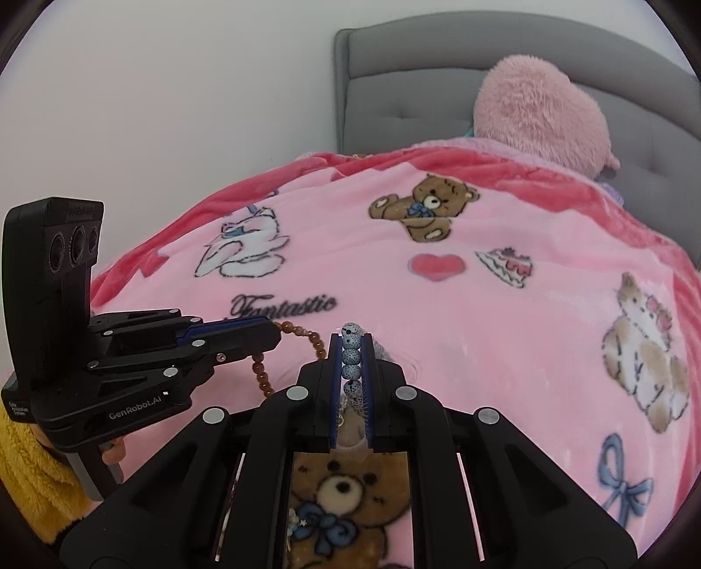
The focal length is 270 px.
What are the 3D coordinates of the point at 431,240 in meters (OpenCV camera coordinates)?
(0.142, -0.063, 0.443)

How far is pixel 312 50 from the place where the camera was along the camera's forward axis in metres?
0.828

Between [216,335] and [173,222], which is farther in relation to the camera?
[173,222]

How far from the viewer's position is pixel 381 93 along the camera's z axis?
2.815ft

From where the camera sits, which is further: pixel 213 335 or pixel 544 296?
pixel 544 296

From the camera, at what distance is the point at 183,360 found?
0.337 feet

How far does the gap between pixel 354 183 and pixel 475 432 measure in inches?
24.05

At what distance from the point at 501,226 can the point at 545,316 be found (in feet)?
0.675

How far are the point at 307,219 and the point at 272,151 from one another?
0.576 metres

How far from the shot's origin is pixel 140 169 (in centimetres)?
61.4

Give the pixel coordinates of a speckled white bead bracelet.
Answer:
[352,363]

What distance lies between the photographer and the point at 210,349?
119 mm

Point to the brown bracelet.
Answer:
[306,339]

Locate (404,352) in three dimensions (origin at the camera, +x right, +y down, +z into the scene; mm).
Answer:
(62, 84, 286)

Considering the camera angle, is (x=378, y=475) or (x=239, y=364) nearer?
(x=378, y=475)

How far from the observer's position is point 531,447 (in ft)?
0.157

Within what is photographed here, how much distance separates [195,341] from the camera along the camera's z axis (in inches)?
4.71

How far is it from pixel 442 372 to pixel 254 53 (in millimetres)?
1109

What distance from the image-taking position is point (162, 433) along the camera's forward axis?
22.2 cm
